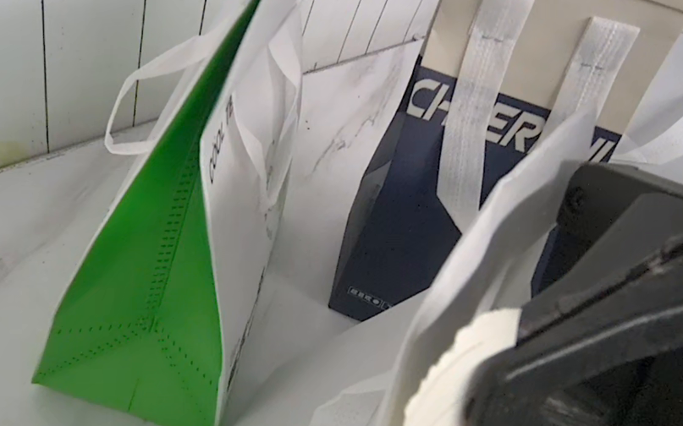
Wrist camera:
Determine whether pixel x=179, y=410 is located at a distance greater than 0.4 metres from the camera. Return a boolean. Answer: false
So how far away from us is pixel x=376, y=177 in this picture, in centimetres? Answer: 36.0 centimetres
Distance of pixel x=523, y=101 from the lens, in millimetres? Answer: 331 millimetres
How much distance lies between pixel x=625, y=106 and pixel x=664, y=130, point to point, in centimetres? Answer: 14.7 centimetres
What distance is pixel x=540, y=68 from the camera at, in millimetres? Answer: 323 millimetres
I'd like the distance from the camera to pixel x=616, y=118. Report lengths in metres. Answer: 0.330 metres
